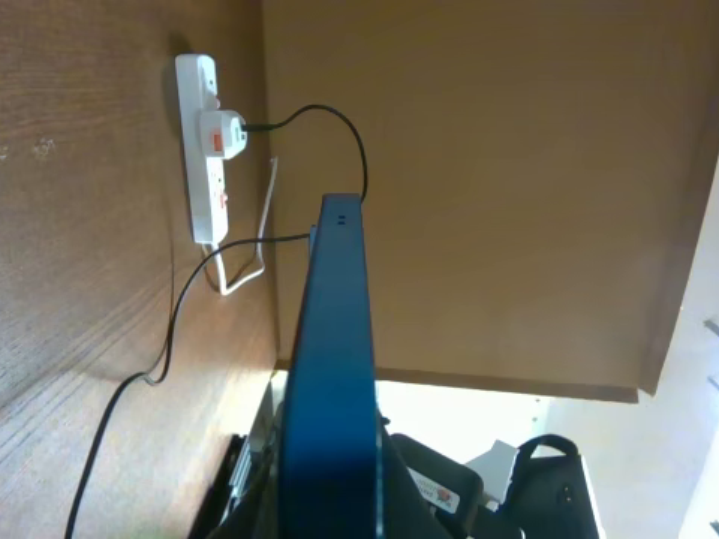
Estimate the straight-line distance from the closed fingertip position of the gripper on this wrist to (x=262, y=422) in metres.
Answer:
0.892

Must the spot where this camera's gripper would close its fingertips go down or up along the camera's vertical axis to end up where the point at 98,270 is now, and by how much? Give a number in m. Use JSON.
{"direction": "up", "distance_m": 0.033}

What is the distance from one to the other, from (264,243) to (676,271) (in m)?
0.779

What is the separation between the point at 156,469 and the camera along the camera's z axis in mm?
479

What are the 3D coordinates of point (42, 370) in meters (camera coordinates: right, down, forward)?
(-0.207, 0.066, 0.309)

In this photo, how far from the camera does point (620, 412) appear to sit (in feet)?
9.034

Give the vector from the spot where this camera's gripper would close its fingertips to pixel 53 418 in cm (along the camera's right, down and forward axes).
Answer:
(-20.4, 6.7, 22.6)

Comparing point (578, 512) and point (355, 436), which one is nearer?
point (355, 436)

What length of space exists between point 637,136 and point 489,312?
40.9cm

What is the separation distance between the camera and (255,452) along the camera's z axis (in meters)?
0.840

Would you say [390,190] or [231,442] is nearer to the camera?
[231,442]

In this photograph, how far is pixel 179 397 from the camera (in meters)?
0.529

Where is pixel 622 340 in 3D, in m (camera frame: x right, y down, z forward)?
(0.531, 0.144, 0.992)

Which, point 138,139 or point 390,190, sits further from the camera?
point 390,190

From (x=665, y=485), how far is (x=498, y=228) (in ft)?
9.306

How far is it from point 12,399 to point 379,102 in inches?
28.67

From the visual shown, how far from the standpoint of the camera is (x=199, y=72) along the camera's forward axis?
0.502 m

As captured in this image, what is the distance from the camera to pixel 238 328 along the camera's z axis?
749 millimetres

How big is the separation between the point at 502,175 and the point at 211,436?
64.9cm

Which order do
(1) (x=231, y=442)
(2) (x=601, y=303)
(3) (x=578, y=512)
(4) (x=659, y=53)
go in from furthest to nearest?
(2) (x=601, y=303) → (4) (x=659, y=53) → (1) (x=231, y=442) → (3) (x=578, y=512)

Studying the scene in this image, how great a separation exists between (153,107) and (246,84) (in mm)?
320

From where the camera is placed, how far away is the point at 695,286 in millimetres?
2459

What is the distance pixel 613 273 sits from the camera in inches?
36.98

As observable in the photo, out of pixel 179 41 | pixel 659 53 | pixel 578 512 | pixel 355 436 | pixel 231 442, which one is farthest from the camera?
pixel 659 53

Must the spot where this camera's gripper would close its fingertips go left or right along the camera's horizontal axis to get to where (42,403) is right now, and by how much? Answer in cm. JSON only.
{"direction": "left", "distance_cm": 20.4}

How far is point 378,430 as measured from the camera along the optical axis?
0.227 feet

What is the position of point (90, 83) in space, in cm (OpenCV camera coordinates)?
(-19.9, -13.8, 35.2)
